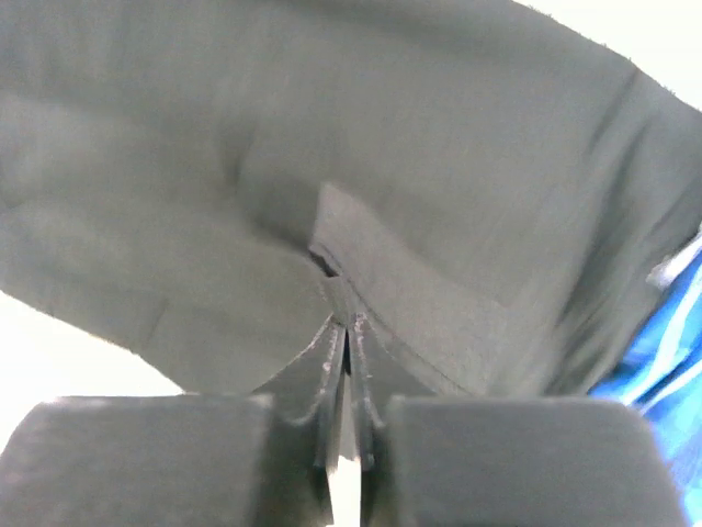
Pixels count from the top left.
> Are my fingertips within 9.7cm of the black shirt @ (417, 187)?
no
